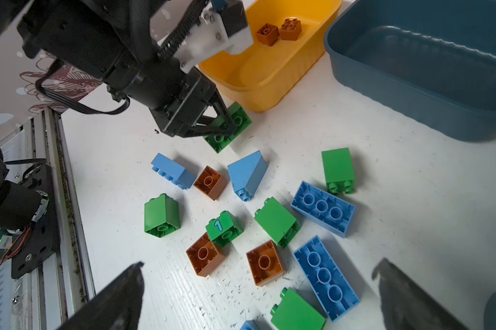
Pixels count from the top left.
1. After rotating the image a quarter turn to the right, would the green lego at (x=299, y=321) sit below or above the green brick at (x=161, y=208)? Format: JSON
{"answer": "below"}
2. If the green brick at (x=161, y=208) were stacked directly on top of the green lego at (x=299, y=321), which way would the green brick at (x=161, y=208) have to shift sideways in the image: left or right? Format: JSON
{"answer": "right"}
